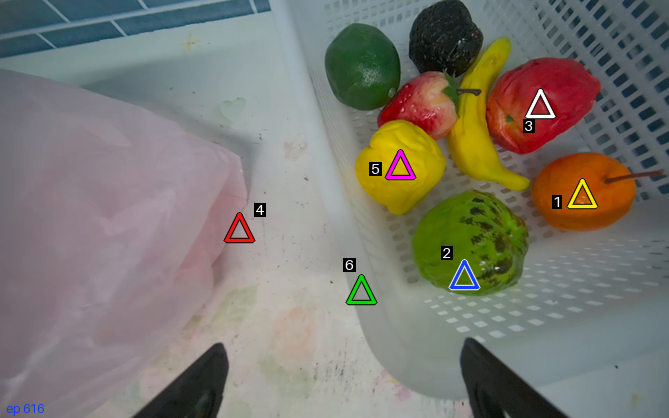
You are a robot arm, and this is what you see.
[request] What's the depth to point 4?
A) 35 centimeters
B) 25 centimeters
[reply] B) 25 centimeters
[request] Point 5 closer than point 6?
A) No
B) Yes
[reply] A) No
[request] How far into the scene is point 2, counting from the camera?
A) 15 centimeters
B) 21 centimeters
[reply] A) 15 centimeters
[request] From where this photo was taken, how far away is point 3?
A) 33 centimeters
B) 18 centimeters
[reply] B) 18 centimeters
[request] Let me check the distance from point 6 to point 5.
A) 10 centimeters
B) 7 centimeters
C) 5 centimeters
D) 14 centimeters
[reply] A) 10 centimeters
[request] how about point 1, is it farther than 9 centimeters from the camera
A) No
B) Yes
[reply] B) Yes
